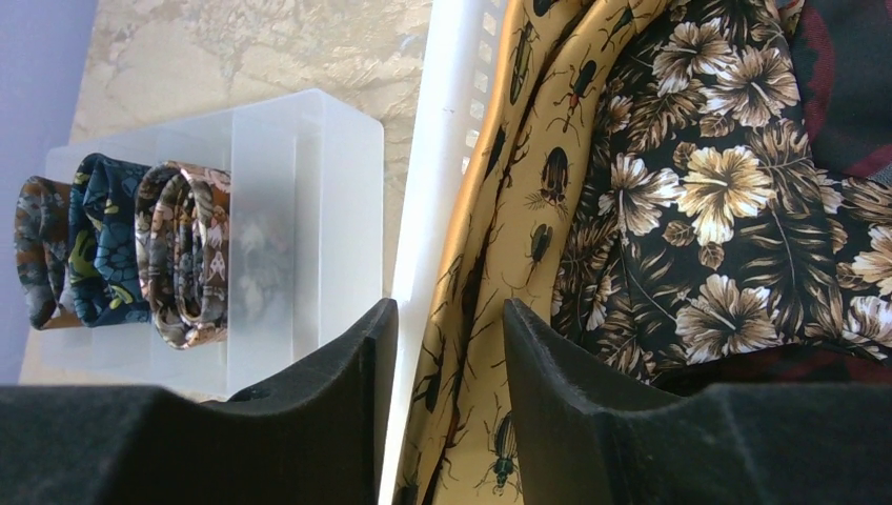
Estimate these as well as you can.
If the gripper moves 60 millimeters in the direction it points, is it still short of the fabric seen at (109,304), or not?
Yes.
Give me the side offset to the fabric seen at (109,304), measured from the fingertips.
Left: 223 millimeters.
